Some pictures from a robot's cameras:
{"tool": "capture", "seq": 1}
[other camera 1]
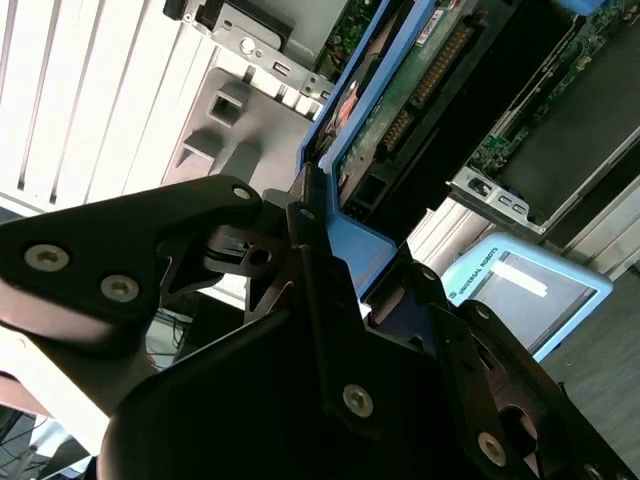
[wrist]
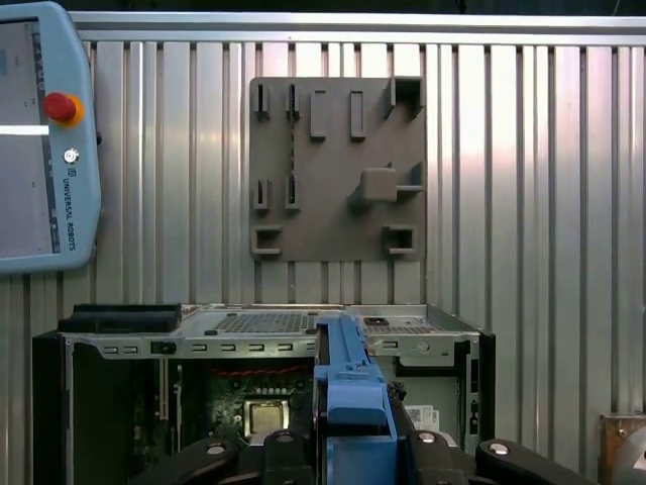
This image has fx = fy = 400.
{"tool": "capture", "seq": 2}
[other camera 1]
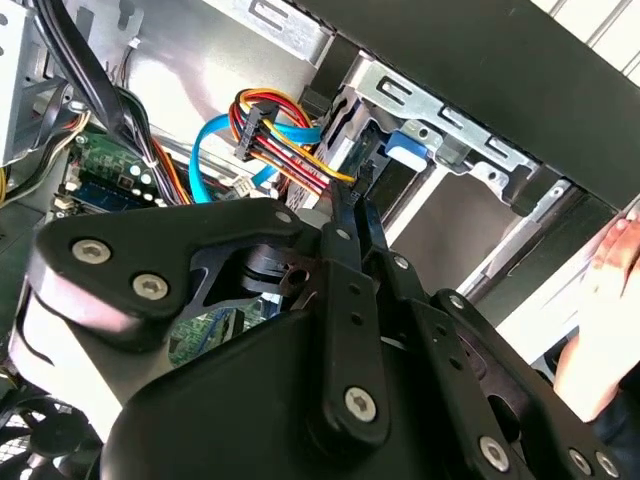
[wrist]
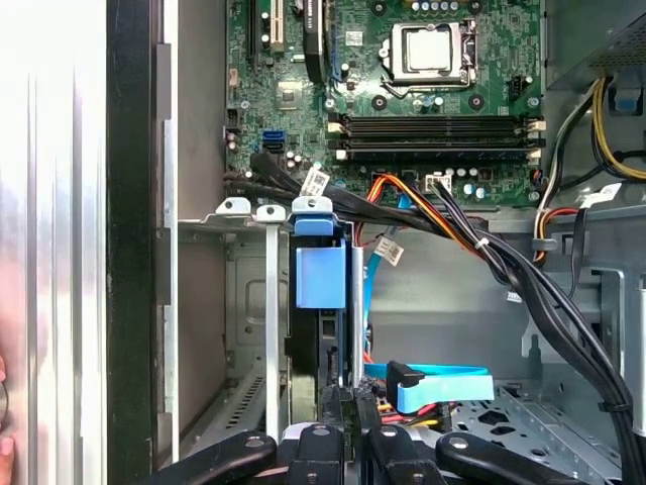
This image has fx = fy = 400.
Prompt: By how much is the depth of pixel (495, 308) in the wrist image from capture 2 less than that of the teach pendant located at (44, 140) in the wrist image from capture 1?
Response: 4.5 inches

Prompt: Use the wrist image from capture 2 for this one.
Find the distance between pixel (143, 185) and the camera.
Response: 6.2 inches

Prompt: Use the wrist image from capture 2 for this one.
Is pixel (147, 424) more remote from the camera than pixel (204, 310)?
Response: no

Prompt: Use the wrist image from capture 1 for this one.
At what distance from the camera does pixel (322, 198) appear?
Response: 18.5 inches

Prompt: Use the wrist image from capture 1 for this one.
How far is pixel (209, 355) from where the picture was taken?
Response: 12.1 inches

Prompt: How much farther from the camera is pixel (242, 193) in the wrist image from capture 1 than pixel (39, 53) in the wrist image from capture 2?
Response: 5.4 inches

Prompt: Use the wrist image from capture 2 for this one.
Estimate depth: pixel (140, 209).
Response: 6.2 inches

